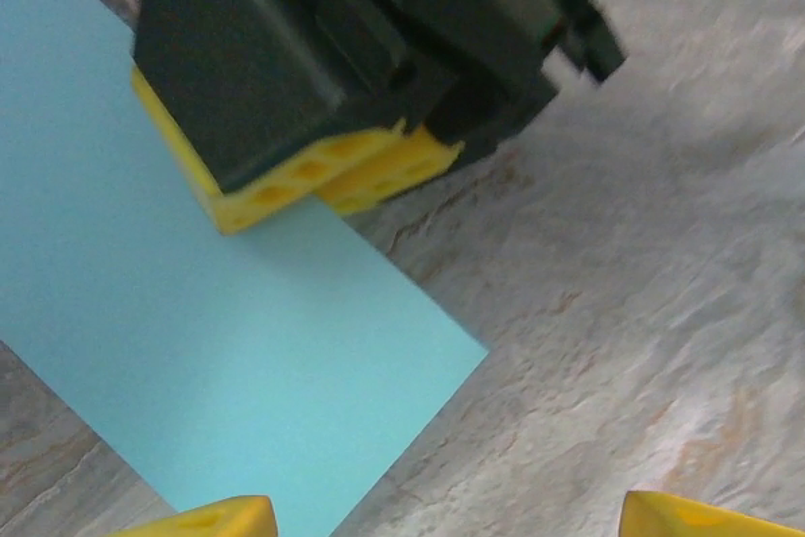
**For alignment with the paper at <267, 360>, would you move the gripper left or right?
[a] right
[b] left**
b

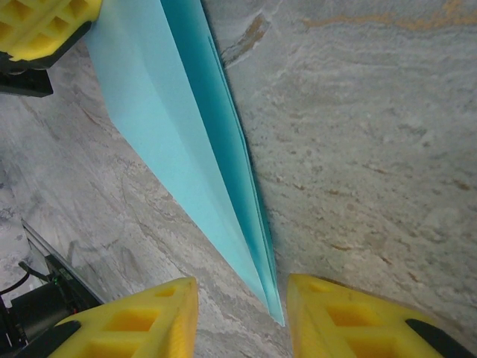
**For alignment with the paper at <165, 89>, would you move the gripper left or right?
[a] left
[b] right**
a

